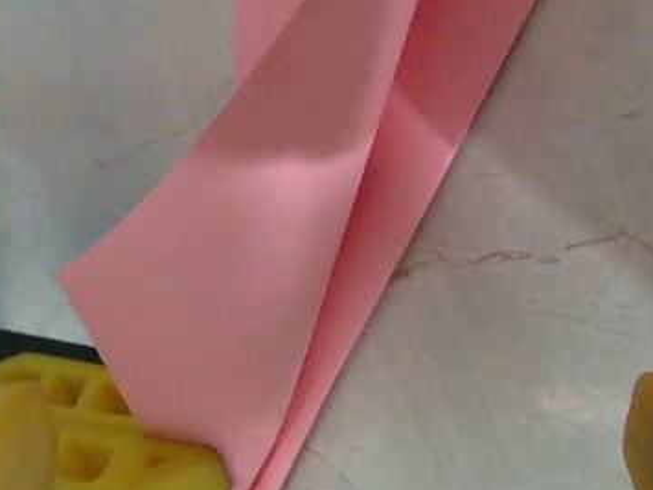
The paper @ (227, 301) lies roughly five centimetres from the fingertips.
